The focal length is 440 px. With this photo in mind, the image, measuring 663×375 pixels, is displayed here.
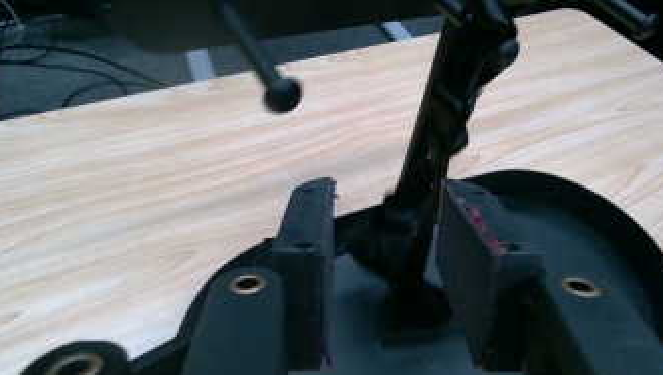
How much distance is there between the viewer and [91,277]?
0.267 meters

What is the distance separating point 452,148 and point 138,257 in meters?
0.218

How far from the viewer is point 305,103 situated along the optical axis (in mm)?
384

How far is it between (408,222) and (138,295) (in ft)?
0.552

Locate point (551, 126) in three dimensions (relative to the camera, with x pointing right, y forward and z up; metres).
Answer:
(0.197, 0.386, 0.055)

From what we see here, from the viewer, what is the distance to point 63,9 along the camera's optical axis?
1.392 m

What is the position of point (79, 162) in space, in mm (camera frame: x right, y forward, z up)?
(-185, 325, 18)

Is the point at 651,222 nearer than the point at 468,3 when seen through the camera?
No

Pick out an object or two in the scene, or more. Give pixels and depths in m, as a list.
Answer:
- black upright post (442, 132): 0.139 m

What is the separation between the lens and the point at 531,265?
0.073m

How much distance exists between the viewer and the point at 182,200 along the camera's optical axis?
0.308 m

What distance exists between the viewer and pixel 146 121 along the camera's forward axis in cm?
35.6

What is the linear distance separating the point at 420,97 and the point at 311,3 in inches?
11.41

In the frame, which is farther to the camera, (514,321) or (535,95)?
(535,95)

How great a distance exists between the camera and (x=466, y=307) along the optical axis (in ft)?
0.279

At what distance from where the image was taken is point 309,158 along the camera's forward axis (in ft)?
1.120

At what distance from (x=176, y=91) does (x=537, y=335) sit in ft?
1.218

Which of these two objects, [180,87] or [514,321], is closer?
[514,321]
